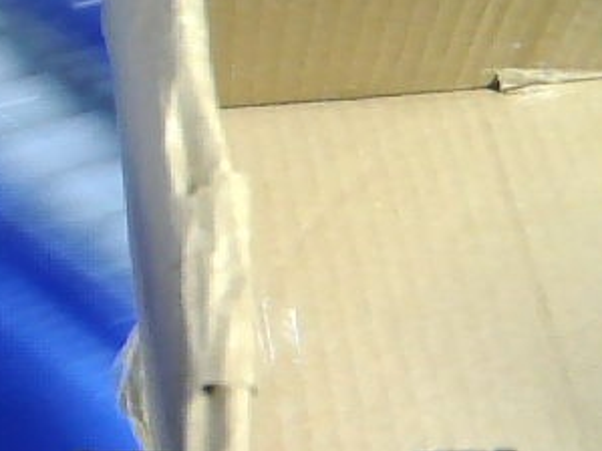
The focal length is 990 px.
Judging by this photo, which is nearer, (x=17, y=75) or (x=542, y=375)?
(x=542, y=375)

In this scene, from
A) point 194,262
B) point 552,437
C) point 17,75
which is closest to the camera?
point 194,262

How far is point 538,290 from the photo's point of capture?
0.322 metres

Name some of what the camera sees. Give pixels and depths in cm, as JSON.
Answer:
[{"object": "carton", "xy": [568, 294], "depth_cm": 32.2}]

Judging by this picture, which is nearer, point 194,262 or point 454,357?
point 194,262

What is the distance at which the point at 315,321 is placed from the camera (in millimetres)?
308

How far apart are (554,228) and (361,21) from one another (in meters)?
0.095

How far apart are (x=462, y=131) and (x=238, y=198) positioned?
0.852 ft

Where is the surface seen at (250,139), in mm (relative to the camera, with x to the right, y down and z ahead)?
(-17, -29, 337)

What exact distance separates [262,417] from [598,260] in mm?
124

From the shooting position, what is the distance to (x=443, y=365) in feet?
1.001

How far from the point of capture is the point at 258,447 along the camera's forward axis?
11.31 inches

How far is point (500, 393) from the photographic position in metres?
0.303

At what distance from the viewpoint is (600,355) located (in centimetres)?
31.4

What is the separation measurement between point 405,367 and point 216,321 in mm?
216

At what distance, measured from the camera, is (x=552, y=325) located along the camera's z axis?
12.46 inches

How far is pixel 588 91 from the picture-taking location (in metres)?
0.361

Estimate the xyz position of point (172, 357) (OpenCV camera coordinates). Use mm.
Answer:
(-14, 14, 106)
